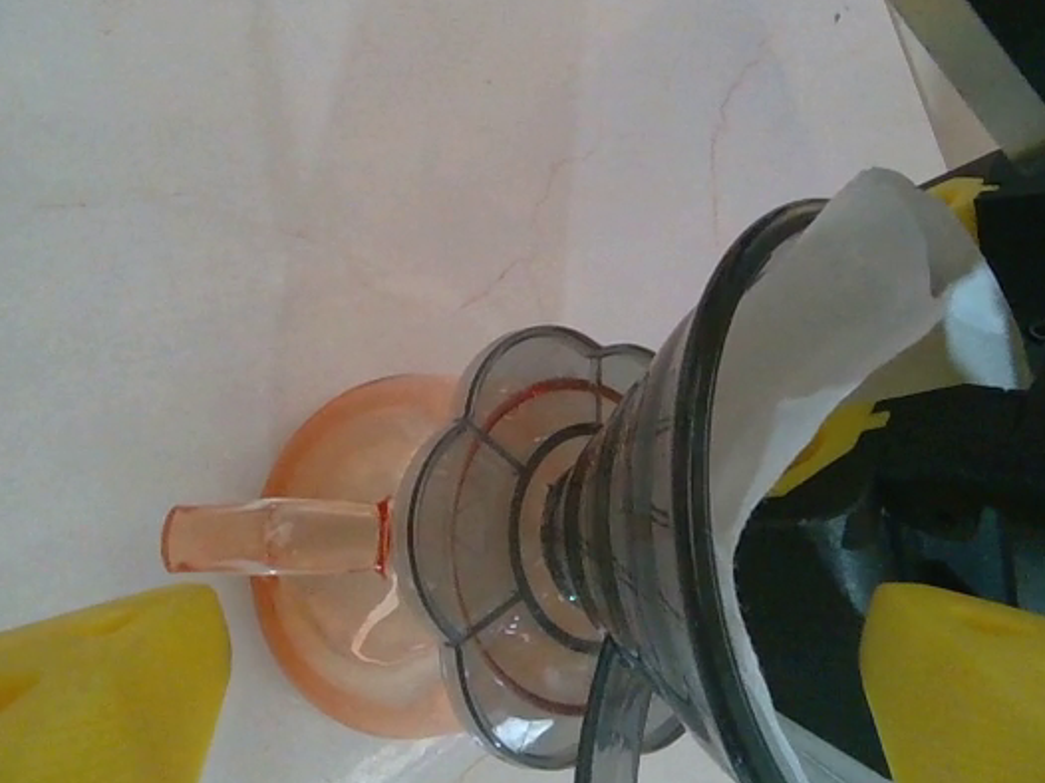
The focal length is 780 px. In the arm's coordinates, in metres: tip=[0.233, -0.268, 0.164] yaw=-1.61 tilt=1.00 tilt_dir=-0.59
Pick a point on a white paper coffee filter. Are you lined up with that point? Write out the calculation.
White paper coffee filter: pixel (851, 285)
Going straight down, the gripper lands at: (189, 626)
Offset right in the image ~ 0.025 m
Offset up in the image ~ 0.040 m
Image right, in the arm's axes = (cos(yaw), sin(yaw)) = (cos(-1.61), sin(-1.61)) = (-0.039, -0.999)
Image up, in the arm's axes = (-sin(yaw), cos(yaw)) = (0.999, -0.039)
Move = offset right * image right + offset up * image up = 0.025 * (-0.039, -0.999) + 0.040 * (0.999, -0.039) = (0.039, -0.027) m
Goal = tip + move = (0.233, -0.268) + (0.039, -0.027) = (0.272, -0.295) m
Distance to move = sqrt(0.039**2 + (-0.027)**2) = 0.047 m
Lined up (within 0.02 m)? 0.047 >= 0.02, so no
